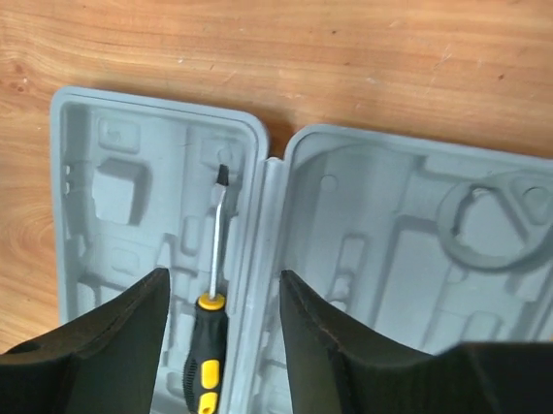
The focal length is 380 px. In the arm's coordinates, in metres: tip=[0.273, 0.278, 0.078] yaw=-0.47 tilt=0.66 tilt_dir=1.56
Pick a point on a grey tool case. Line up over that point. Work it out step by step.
Grey tool case: at (422, 237)
Spot straight below the gripper: (254, 246)
Gap right in the picture ≈ 0.076 m
Gap up in the picture ≈ 0.009 m
Picture right, in the arm's axes = (cos(yaw), sin(yaw)) = (cos(-0.47), sin(-0.47)) = (0.892, -0.453)
Picture up, in the arm's axes = (-sin(yaw), cos(yaw)) = (0.453, 0.892)
Move = gap right · picture right + gap up · picture up = 0.076 · (0.892, -0.453) + 0.009 · (0.453, 0.892) = (0.072, -0.026) m
New position = tip + move = (0.273, 0.278) + (0.072, -0.026) = (0.345, 0.252) m
Distance to move = √(0.072² + (-0.026)²) = 0.077 m
Lined up before the move (within 0.02 m)? 0.077 ≥ 0.02, so no
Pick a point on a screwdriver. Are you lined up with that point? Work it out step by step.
Screwdriver: at (202, 377)
Spot straight below the gripper: (254, 246)
Gap right in the picture ≈ -0.027 m
Gap up in the picture ≈ -0.079 m
Picture right, in the arm's axes = (cos(yaw), sin(yaw)) = (cos(-0.47), sin(-0.47)) = (0.892, -0.453)
Picture up, in the arm's axes = (-sin(yaw), cos(yaw)) = (0.453, 0.892)
Move = gap right · picture right + gap up · picture up = -0.027 · (0.892, -0.453) + (-0.079) · (0.453, 0.892) = (-0.060, -0.058) m
New position = tip + move = (0.273, 0.278) + (-0.060, -0.058) = (0.213, 0.220) m
Distance to move = √((-0.060)² + (-0.058)²) = 0.083 m
Lined up (within 0.02 m)? 0.083 ≥ 0.02, so no
